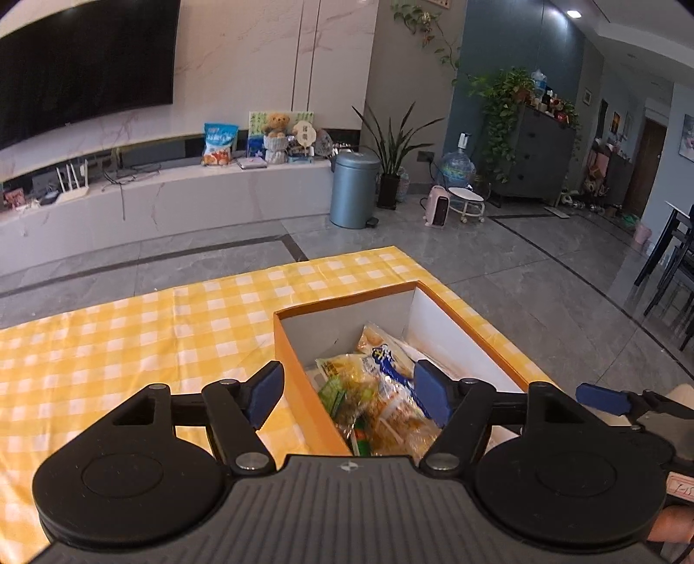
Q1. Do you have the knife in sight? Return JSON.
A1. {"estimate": false}

